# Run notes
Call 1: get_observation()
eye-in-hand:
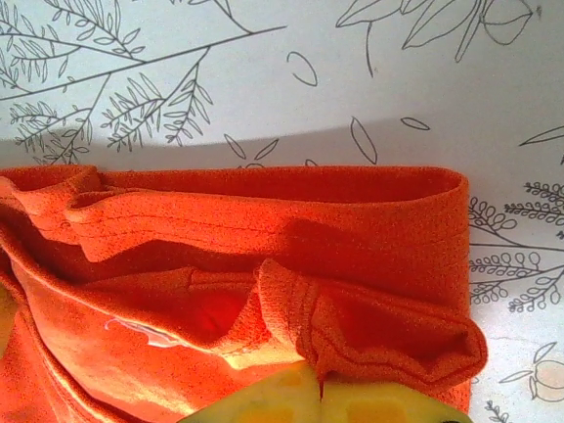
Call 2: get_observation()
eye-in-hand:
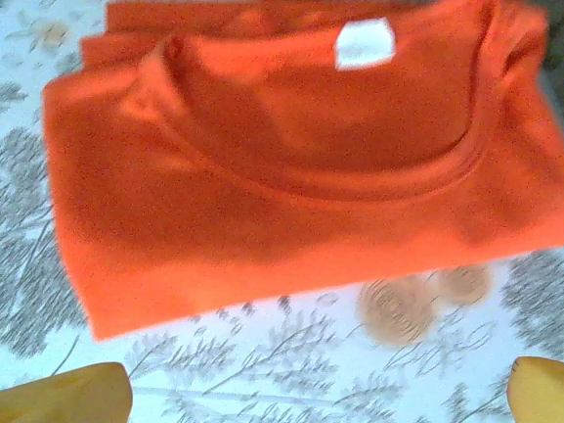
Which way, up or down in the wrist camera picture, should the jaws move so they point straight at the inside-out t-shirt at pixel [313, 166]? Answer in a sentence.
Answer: In this camera frame, the fingers aim at the inside-out t-shirt at pixel [313, 166] once they move up.
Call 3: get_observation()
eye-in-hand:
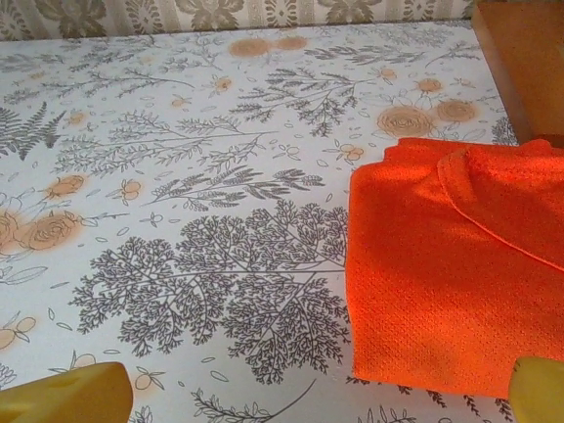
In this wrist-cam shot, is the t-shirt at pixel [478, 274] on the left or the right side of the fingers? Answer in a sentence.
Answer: To grasp the t-shirt at pixel [478, 274], the jaws have to slide right.
